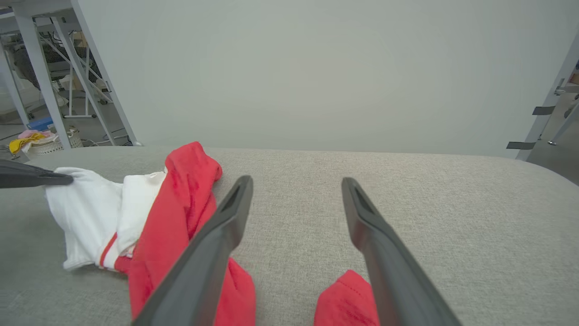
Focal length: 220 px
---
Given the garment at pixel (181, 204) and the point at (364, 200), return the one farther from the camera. garment at pixel (181, 204)
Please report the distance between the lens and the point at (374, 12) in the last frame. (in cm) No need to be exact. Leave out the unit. 46
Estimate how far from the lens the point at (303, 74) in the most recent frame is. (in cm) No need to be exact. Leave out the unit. 56
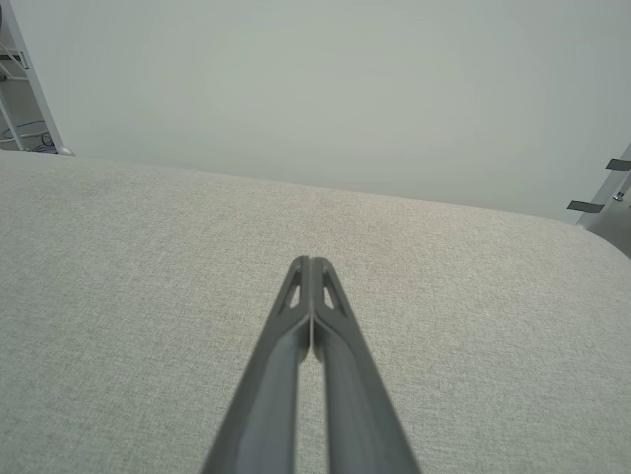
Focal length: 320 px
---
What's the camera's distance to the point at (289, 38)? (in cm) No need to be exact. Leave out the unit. 54
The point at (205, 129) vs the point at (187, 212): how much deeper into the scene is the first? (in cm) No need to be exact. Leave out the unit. 30
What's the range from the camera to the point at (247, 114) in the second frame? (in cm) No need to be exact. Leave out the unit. 64
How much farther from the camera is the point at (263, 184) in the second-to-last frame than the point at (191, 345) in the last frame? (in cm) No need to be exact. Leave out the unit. 8
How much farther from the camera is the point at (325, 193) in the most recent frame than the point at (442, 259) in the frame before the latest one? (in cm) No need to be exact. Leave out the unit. 25
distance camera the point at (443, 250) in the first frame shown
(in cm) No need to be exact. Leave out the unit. 21
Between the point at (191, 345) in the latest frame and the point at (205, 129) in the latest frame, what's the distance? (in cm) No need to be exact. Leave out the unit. 55
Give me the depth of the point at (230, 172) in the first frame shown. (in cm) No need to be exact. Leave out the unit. 35
